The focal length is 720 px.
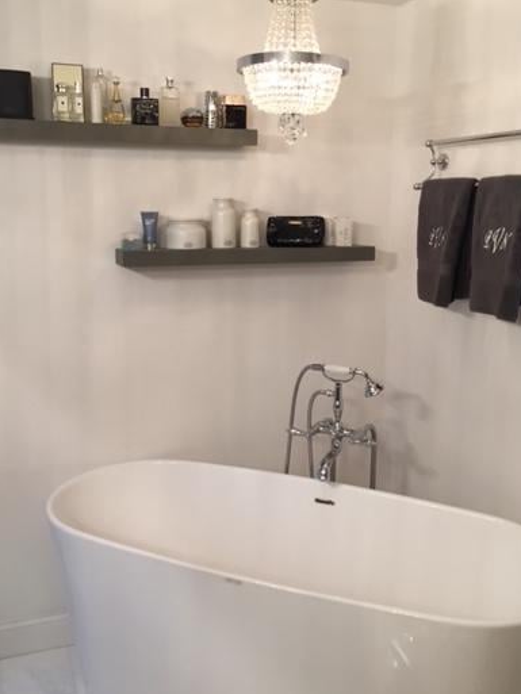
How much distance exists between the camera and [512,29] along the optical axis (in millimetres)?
2237

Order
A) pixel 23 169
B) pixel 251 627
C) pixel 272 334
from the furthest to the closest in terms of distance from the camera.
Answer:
1. pixel 272 334
2. pixel 23 169
3. pixel 251 627

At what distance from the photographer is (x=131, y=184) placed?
8.41ft

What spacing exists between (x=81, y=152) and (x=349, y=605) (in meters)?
1.71

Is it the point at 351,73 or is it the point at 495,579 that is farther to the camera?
the point at 351,73

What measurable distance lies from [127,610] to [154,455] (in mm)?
739

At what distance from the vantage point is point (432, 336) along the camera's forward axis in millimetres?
2768

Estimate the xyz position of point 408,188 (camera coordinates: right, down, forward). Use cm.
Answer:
(59, -64, 286)

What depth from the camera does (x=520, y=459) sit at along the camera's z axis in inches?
92.4

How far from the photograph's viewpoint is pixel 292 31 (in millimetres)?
1870

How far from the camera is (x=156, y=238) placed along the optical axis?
254 cm

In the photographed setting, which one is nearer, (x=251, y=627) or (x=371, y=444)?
(x=251, y=627)

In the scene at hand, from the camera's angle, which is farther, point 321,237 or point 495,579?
point 321,237

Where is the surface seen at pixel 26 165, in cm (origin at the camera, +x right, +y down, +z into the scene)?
(-80, -62, 242)

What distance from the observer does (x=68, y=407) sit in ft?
8.63

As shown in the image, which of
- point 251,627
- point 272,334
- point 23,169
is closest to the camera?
point 251,627

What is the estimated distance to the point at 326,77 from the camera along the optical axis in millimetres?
1813

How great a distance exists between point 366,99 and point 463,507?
1.62m

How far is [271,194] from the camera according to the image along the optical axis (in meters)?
2.77

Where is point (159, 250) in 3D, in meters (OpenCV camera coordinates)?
(-0.36, -0.34, 2.49)

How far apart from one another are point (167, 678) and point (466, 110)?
6.86 feet

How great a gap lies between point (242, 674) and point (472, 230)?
1501mm

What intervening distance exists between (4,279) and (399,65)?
5.71ft
